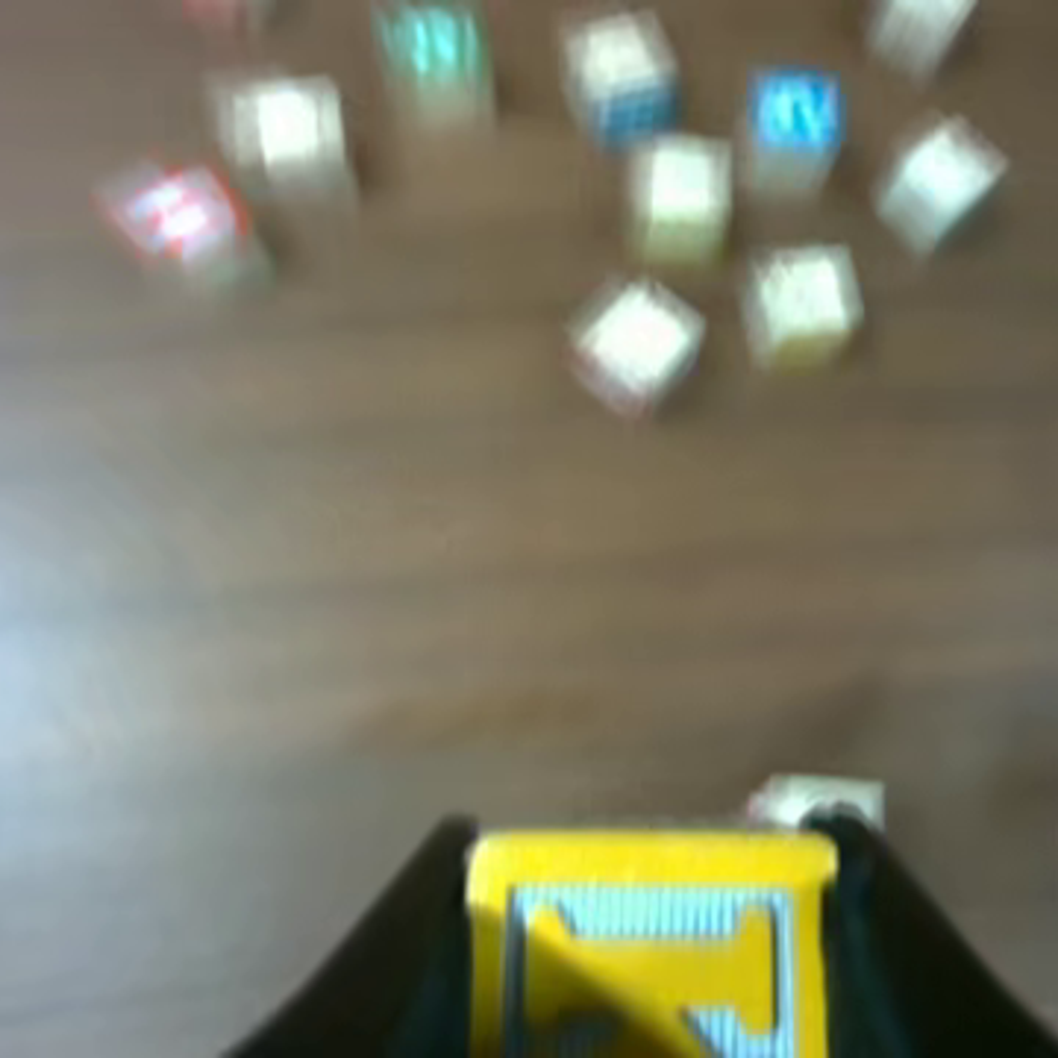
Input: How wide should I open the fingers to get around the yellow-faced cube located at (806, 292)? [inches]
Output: Close to 1.7 in.
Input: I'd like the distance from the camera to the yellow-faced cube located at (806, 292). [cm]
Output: The depth is 35.3 cm.
